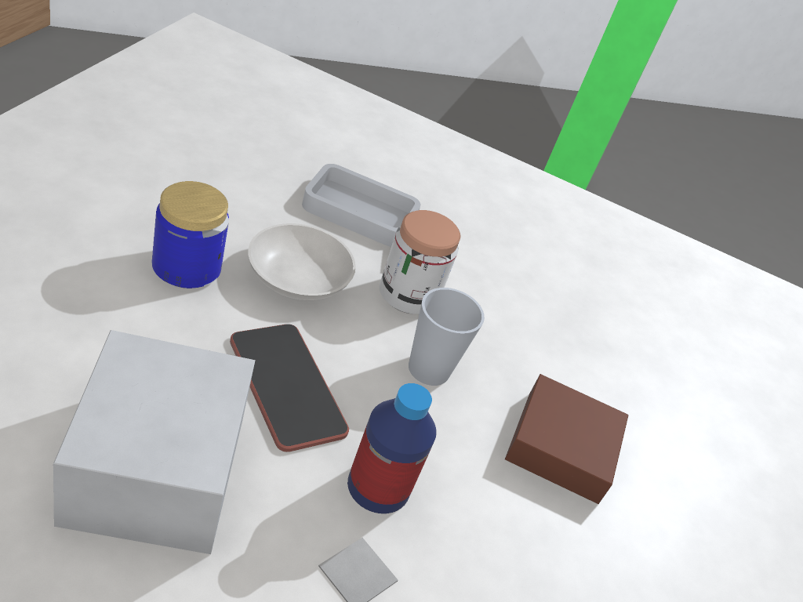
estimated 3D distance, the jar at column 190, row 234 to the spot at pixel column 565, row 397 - 0.428 metres
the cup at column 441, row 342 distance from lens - 0.883 metres
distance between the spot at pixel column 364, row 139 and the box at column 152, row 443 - 0.684 metres
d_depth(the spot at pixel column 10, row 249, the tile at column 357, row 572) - 0.176 metres
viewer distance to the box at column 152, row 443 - 0.689 metres
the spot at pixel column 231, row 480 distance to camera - 0.786 metres
